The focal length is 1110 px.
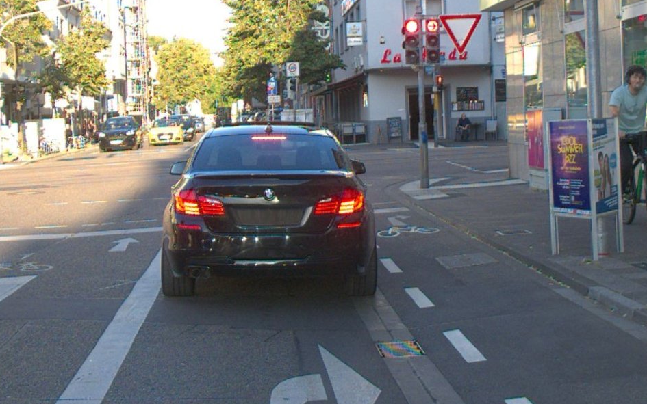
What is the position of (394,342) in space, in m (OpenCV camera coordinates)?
(0.50, 0.94, 7.90)

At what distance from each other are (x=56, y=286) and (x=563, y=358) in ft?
17.2

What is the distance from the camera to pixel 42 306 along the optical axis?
9.22 metres

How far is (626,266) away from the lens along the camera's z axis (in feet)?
31.8

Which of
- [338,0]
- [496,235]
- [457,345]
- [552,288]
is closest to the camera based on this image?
[457,345]

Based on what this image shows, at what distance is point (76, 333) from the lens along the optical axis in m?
8.15

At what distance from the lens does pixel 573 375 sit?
255 inches

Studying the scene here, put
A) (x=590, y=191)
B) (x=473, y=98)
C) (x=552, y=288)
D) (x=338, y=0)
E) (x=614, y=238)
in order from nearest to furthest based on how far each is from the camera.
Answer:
1. (x=552, y=288)
2. (x=590, y=191)
3. (x=614, y=238)
4. (x=473, y=98)
5. (x=338, y=0)

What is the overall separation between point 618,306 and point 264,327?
104 inches

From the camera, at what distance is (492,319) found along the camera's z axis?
8310mm

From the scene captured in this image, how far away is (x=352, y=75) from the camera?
2291 inches

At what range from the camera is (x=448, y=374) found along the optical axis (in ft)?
22.7

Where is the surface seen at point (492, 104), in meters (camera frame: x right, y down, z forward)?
(7.73, -4.26, 50.57)

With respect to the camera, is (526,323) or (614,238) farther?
(614,238)

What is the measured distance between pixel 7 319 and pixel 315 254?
2.47m

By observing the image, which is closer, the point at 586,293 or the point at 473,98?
the point at 586,293

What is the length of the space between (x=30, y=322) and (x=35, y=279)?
2.52m

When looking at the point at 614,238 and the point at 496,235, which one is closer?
the point at 614,238

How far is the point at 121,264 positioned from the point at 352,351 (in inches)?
197

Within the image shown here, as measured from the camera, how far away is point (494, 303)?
8826mm

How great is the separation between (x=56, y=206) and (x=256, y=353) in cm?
1317

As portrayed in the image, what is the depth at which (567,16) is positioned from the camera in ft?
69.1

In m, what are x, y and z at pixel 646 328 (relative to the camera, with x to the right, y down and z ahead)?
(2.17, 0.81, 7.54)
